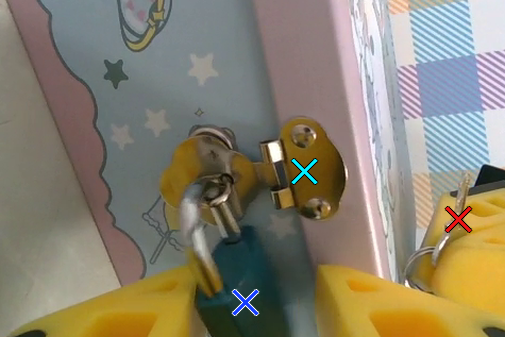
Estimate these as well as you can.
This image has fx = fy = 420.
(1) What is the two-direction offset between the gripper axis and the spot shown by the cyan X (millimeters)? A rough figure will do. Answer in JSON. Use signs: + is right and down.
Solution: {"right_mm": 8, "down_mm": -29}
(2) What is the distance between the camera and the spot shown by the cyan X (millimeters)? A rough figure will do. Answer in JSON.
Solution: {"answer_mm": 82}
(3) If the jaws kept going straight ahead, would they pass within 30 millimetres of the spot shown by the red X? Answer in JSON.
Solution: {"answer": false}
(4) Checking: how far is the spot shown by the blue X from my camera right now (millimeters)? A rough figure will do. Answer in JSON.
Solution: {"answer_mm": 77}
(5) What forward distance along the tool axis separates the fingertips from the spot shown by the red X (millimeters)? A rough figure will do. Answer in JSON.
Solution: {"answer_mm": 25}
